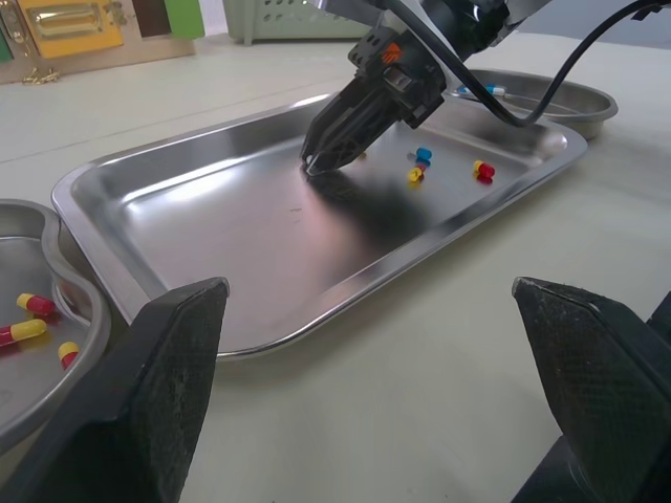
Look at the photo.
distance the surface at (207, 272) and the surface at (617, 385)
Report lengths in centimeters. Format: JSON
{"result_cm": 18.0}
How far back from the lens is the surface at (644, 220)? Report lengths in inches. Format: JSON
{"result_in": 9.4}
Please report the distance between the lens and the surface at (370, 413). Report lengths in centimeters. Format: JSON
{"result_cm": 14.2}
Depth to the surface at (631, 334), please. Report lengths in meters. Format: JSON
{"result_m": 0.067}
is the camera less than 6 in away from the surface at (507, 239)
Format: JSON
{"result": false}
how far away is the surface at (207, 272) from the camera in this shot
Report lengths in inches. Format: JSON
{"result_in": 8.2}
